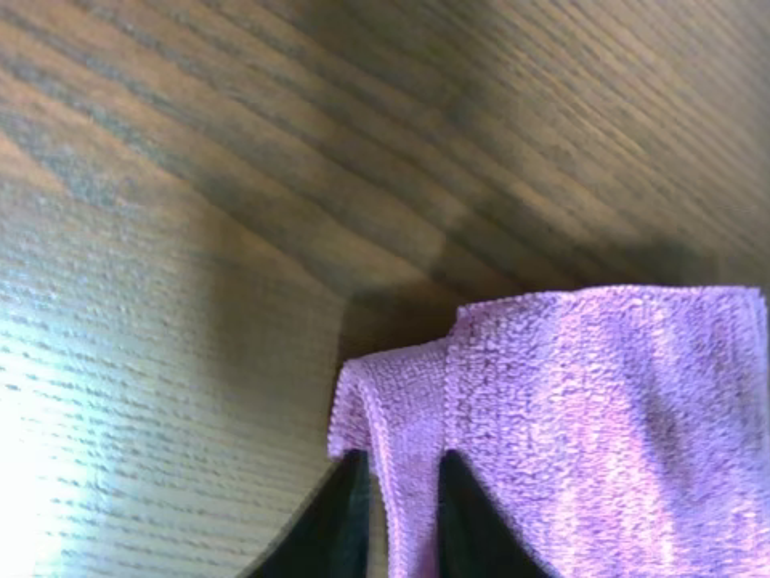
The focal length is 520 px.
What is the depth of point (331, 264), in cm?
16.6
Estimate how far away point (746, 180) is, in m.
0.241
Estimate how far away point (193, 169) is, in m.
0.148
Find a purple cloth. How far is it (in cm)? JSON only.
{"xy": [592, 392], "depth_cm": 15.8}
